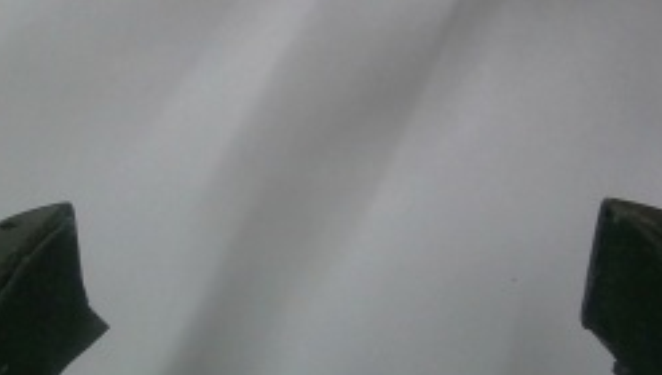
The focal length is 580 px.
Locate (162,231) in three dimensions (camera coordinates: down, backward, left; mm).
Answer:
(13, -165, 49)

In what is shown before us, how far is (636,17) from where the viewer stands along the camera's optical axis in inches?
9.03

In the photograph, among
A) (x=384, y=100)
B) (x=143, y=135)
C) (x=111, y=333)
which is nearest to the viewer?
(x=111, y=333)

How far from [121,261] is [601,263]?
122 mm

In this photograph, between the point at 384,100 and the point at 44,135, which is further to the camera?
the point at 384,100

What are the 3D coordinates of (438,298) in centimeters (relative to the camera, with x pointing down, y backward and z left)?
(3.2, -17.2, -3.1)

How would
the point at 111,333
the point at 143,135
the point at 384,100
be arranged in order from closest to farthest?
the point at 111,333 → the point at 143,135 → the point at 384,100

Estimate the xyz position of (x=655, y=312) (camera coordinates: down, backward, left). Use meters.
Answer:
(0.016, -0.079, -0.042)

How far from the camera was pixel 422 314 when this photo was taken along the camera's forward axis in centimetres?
17.0

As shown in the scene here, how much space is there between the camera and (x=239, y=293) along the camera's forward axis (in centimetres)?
16.2

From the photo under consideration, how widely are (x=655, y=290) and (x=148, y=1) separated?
174mm

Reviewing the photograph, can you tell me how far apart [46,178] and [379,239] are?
0.329ft

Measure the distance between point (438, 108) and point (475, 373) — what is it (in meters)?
0.085

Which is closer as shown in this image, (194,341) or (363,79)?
(194,341)

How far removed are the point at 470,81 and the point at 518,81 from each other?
18 millimetres

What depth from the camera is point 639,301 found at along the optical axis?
0.081 m

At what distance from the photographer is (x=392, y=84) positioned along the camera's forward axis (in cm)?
19.9

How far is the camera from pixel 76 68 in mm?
180

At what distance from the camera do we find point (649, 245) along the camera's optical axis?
7.8 cm

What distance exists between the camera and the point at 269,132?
0.183 m

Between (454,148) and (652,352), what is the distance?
4.65 inches

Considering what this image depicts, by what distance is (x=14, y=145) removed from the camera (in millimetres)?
166

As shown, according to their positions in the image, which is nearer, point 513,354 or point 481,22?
point 513,354
